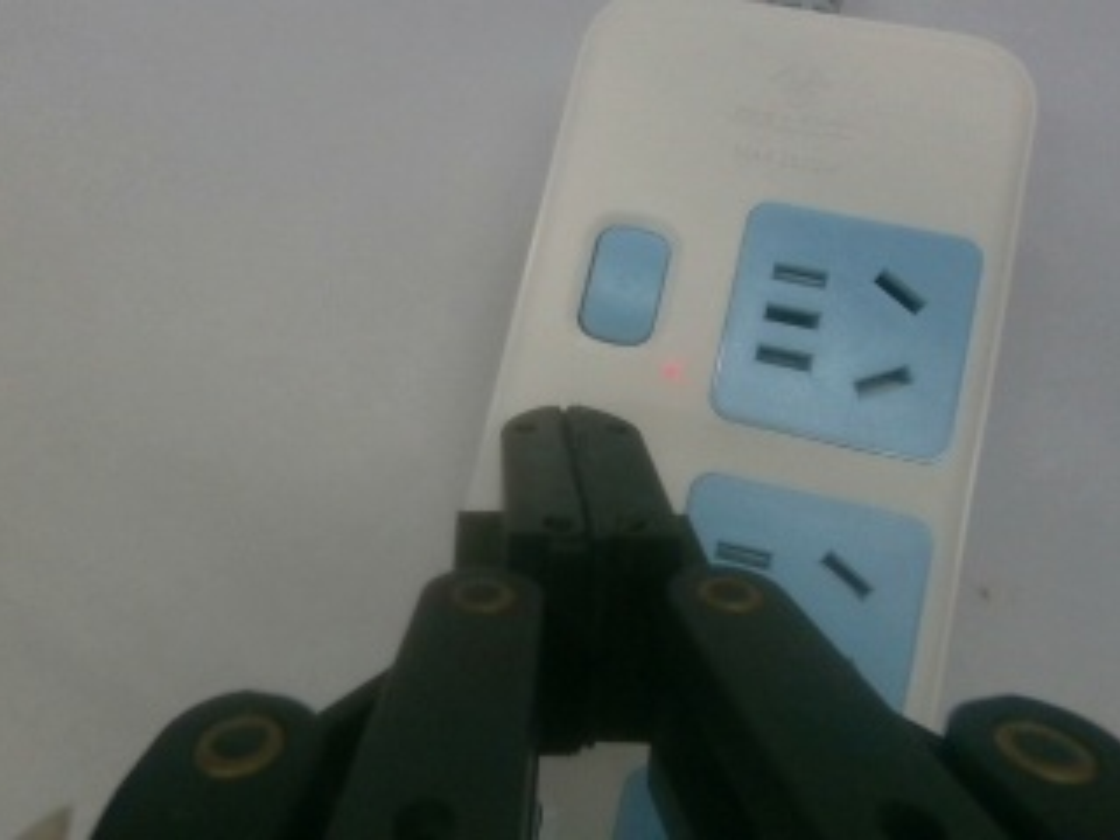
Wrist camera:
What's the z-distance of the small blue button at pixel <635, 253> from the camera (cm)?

11.8 centimetres.

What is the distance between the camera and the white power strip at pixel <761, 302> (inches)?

4.5 inches.

